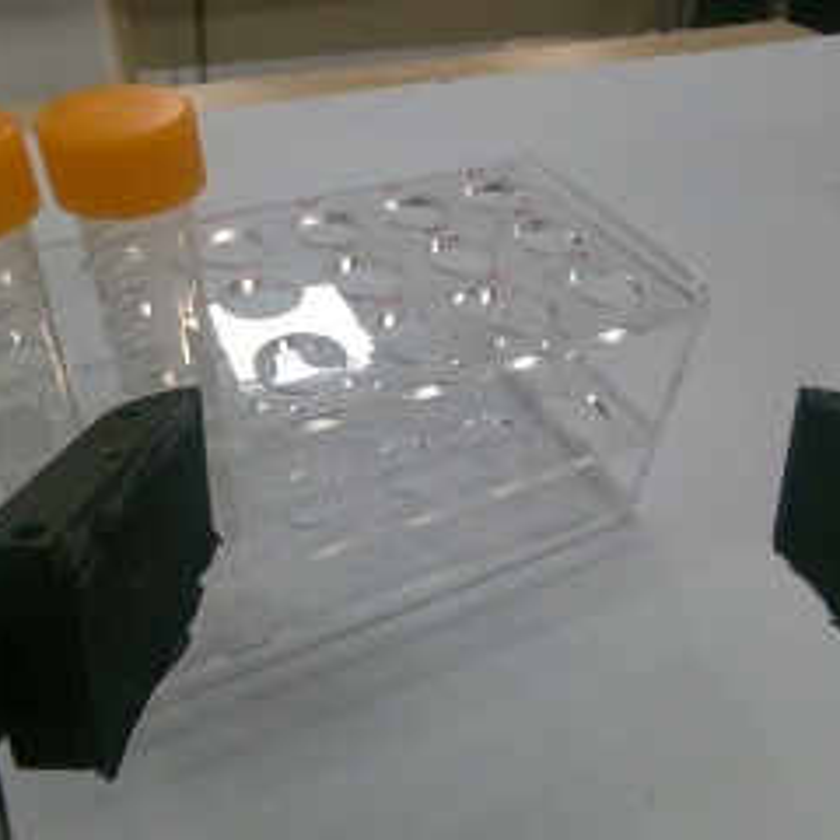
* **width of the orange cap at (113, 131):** 2.0 centimetres
